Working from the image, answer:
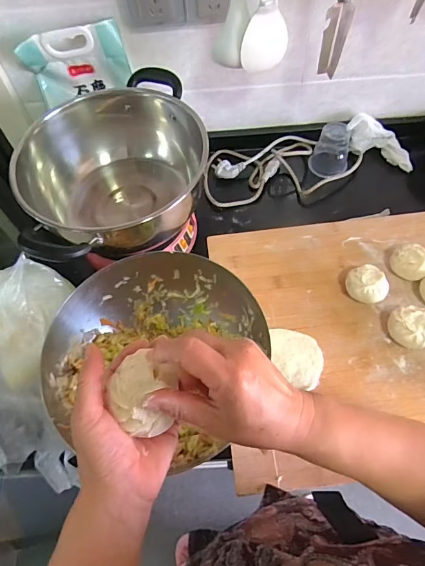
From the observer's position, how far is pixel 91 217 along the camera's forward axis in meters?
0.614

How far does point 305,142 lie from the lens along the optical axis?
0.740m

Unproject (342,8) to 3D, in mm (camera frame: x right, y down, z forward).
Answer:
(170, -359, 493)

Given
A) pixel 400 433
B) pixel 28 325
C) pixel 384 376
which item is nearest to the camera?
pixel 400 433

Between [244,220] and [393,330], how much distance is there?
12.40 inches

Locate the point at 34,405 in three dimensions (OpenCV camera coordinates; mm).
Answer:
(-206, 142, 438)

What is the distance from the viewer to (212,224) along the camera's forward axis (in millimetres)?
693

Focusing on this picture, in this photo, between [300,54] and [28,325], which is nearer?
[28,325]

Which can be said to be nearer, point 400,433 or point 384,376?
point 400,433

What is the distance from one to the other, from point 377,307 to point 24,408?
1.649 feet

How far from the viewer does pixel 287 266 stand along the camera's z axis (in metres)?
0.626

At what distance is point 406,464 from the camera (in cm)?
28.1

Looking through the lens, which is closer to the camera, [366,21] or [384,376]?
[384,376]

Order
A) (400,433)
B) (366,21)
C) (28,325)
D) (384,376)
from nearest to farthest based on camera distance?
1. (400,433)
2. (28,325)
3. (384,376)
4. (366,21)

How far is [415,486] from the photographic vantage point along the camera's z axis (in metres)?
0.282

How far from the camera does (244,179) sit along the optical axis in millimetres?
752

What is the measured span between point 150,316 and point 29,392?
19.6cm

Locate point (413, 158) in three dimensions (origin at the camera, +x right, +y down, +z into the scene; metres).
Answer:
(0.388, -0.241, 0.730)

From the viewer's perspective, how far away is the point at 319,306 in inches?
23.13

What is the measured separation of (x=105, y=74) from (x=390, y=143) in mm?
538

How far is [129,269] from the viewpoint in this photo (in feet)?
1.774

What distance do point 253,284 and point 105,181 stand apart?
0.303m

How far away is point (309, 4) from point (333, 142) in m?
0.215
